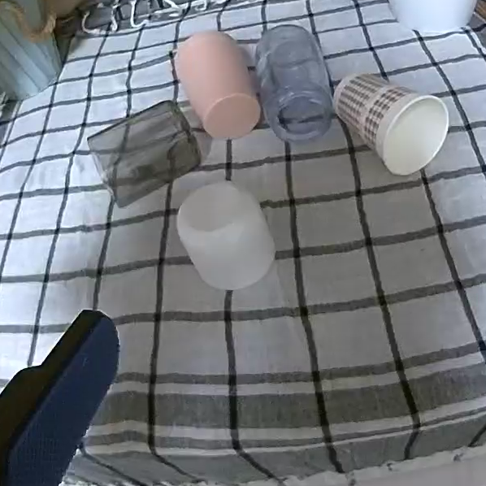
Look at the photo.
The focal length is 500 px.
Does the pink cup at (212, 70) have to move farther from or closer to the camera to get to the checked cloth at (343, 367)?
closer
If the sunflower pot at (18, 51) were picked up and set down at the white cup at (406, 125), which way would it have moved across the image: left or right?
right
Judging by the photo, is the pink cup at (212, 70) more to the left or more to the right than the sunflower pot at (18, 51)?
right
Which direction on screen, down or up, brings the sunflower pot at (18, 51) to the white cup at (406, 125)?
down
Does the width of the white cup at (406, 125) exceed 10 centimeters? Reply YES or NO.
NO
